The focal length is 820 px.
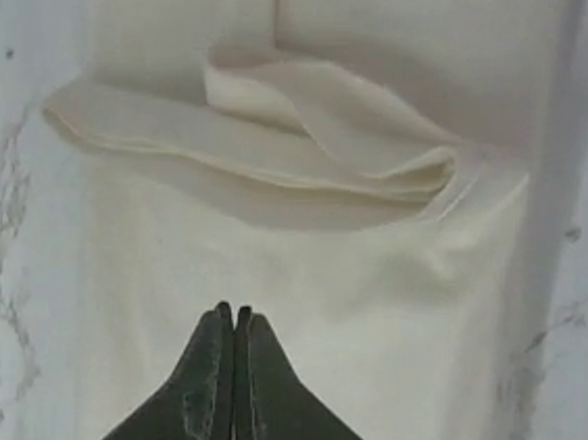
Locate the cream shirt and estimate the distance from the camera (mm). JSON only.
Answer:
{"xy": [313, 238], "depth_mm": 279}

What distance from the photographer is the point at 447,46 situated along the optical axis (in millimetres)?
264

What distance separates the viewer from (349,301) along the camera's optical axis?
280 mm

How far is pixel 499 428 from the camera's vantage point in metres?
0.28

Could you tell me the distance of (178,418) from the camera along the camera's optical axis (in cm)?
9.4

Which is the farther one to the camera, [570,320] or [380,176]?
[570,320]

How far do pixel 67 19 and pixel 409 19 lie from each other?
5.53 inches

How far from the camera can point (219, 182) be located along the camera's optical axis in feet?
0.89

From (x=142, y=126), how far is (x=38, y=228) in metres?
0.10

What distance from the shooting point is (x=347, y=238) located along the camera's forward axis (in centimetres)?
27.5

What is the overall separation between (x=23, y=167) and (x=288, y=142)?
0.475 ft

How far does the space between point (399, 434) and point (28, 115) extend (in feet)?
0.65

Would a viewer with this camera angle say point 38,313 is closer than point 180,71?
No

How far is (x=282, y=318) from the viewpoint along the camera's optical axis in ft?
0.96

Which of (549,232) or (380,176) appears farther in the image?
(549,232)

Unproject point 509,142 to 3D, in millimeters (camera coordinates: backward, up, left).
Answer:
(-262, 24, -68)

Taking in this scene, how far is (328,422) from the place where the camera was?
0.09m

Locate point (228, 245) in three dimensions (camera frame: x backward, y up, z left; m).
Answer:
(-0.300, -0.009, 0.024)
